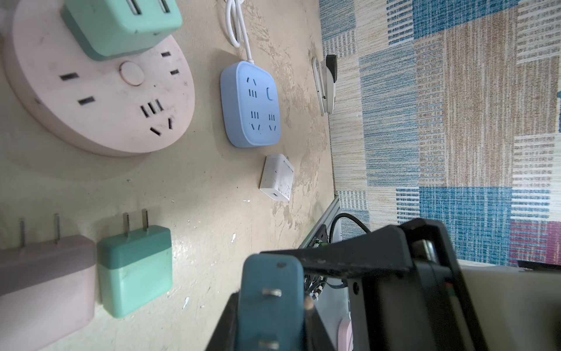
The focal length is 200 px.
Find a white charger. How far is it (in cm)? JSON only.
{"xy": [277, 177], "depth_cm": 29.5}
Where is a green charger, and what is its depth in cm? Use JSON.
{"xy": [133, 254], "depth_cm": 13.3}
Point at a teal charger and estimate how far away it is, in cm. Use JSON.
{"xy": [114, 28], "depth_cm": 9.0}
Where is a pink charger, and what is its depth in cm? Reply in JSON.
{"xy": [47, 271], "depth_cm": 10.0}
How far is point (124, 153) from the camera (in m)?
0.132
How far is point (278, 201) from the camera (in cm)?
35.4
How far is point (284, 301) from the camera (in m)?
0.079
